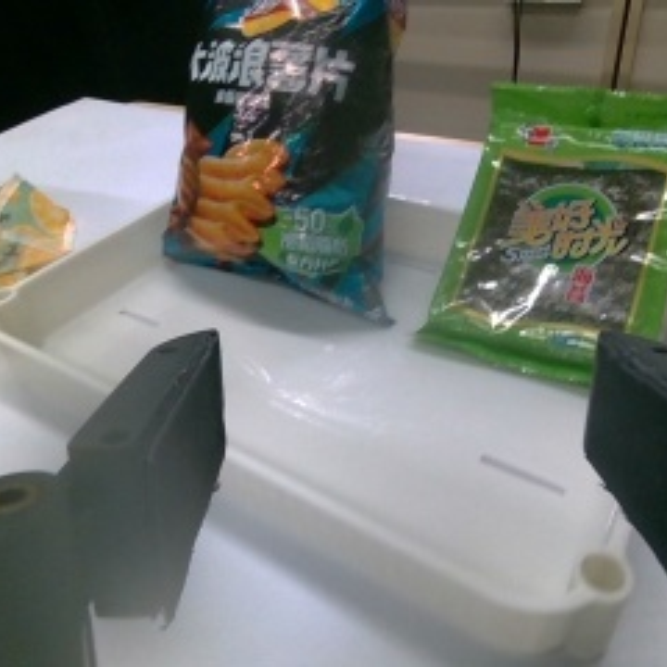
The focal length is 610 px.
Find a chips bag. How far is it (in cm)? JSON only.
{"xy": [290, 104], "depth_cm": 29.0}
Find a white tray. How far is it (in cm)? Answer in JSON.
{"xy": [407, 462], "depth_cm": 25.4}
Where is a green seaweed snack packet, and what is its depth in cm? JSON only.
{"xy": [562, 257], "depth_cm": 29.8}
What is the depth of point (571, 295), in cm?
28.8
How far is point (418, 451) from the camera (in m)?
0.258
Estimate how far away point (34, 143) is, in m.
0.630
